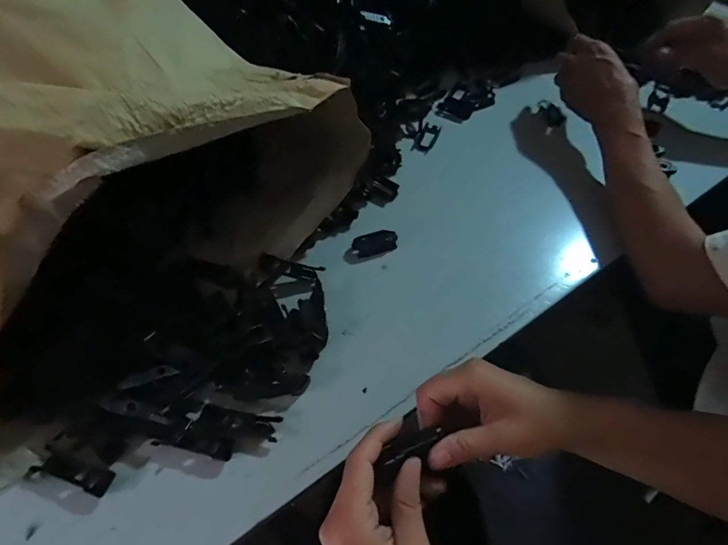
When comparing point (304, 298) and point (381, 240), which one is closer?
point (304, 298)

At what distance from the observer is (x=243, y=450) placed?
1.126 feet

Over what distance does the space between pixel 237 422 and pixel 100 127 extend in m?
0.240

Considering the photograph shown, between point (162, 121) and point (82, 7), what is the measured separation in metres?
0.127

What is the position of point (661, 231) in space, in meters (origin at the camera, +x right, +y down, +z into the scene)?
(0.293, -0.041, 0.413)

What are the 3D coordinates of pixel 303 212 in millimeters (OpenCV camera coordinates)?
(-64, -63, 445)

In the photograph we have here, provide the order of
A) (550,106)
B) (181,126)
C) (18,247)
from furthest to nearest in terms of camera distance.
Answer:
(550,106)
(18,247)
(181,126)

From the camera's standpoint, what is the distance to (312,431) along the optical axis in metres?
0.356

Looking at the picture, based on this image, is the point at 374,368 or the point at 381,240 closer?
the point at 374,368

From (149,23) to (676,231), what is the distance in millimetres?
500

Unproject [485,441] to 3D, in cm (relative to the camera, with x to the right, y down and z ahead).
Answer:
(8.1, 11.4, 28.2)

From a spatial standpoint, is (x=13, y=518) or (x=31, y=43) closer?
(x=31, y=43)

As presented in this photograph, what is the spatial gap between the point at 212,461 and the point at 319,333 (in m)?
0.139

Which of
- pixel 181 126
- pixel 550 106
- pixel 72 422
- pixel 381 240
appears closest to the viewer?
pixel 181 126

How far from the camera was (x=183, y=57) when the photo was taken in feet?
1.098

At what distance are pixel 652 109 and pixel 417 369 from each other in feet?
1.790

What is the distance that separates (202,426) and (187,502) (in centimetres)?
5.6

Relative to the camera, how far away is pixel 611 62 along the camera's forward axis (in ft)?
1.653

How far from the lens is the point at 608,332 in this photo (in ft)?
2.214

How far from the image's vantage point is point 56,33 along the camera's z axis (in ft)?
0.934

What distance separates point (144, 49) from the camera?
30.2cm

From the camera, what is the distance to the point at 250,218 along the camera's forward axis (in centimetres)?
46.2

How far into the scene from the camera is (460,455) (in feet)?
0.925
